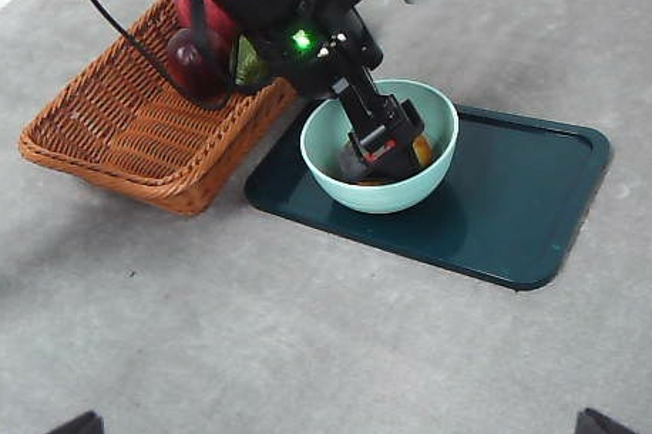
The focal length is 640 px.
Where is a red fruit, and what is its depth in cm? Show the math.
Location: (202, 78)
Opposite edges: (167, 64), (228, 64)
Span in the image = 228 − 167 = 61 px
True span ≈ 5.5 cm
Distance from the camera = focal length × true span / span in the image = 640 × 5.5 / 61 = 57.7 cm
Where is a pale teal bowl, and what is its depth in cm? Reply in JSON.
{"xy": [325, 130], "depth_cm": 50.6}
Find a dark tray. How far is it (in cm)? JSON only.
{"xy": [503, 218], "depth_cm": 47.7}
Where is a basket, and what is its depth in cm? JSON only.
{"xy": [120, 130], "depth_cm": 61.9}
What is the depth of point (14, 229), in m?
0.577
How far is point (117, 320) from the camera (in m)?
0.492
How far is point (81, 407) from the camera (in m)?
0.451
